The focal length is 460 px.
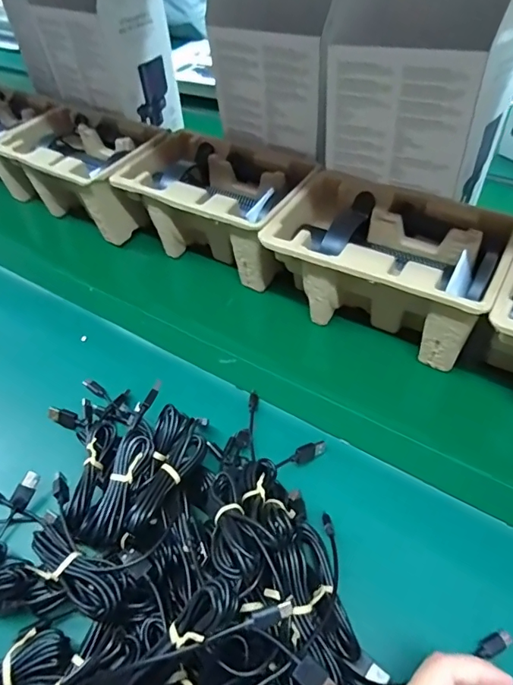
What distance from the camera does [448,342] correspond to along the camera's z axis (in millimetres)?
438

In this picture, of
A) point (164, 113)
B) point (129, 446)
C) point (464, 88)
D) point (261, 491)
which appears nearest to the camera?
point (261, 491)

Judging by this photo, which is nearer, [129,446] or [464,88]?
[129,446]

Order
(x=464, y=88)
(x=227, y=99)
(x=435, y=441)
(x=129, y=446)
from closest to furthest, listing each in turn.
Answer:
(x=129, y=446) < (x=464, y=88) < (x=435, y=441) < (x=227, y=99)

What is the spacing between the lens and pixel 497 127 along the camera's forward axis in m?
0.503

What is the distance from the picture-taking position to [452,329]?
0.423 metres

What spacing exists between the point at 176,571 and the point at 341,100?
1.518ft

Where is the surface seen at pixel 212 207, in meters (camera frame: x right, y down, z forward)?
(-0.048, -0.148, 0.509)

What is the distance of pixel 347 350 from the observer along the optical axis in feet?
1.865

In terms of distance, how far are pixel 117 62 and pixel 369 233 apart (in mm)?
450

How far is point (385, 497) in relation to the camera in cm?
40.4

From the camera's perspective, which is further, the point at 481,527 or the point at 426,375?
the point at 426,375

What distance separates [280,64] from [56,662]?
0.593m

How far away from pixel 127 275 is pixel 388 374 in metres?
0.400

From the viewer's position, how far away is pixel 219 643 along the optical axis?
0.288 meters

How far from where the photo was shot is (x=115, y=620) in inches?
11.82

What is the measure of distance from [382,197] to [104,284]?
43.4cm

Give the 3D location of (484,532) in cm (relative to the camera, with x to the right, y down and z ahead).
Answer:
(19.0, 15.9, 38.6)

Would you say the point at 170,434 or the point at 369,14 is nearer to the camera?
the point at 170,434

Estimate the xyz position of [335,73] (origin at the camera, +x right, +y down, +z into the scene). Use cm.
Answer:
(7.9, -27.0, 46.4)

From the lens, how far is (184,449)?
0.379m

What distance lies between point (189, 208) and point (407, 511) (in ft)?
1.236

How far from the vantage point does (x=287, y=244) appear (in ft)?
1.528
